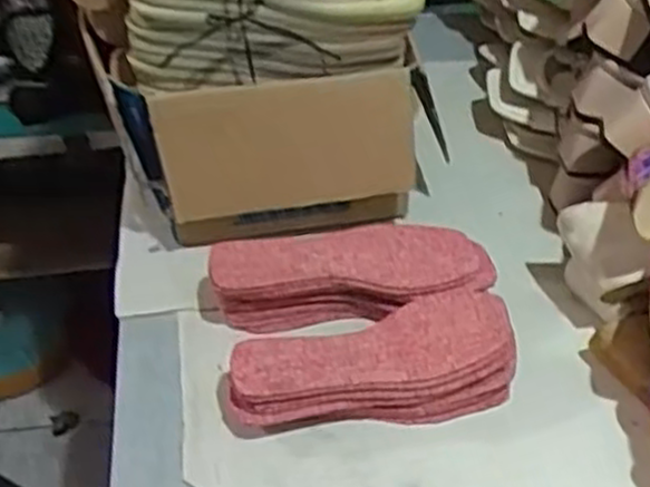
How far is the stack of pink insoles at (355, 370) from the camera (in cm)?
74.2
